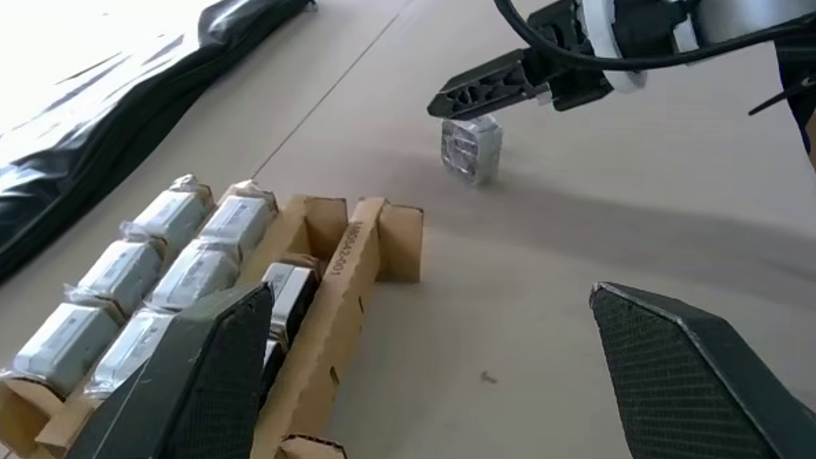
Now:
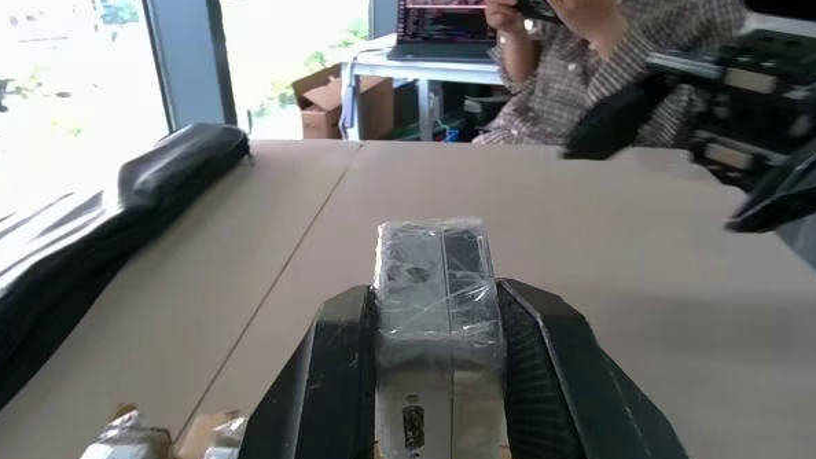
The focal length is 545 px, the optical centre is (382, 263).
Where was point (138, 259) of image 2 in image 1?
[213, 89]
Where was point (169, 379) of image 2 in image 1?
[225, 172]
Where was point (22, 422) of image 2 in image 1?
[131, 192]
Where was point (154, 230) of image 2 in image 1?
[225, 66]
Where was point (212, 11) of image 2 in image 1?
out of view
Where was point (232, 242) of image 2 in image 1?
[286, 78]
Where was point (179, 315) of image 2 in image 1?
[238, 131]
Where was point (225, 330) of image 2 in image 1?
[269, 142]
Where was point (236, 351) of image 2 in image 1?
[274, 156]
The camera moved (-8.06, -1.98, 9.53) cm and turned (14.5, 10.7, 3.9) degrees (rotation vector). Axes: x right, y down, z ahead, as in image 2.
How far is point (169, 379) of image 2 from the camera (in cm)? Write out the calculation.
Same point in image 1: (225, 172)
Lens distortion: small
Corrected for the turn = (225, 172) rotated by (-14.5, -10.7, -3.9) degrees = (107, 325)
Shift in x = 107 - 169 = -62 px
Pixels from centre = 107 - 382 = -275 px
Depth = (focal length × move right - pixels from centre × move ahead) / shift = (545 × (-8.06) - (-275) × 9.53) / (-62) = (-4392.7 - (-2620.75)) / (-62) = -1771.95 / (-62) = 28.6 cm
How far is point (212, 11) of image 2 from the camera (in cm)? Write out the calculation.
Same point in image 1: out of view, so can't triangulate
Estimated depth ≈ 121.3 cm
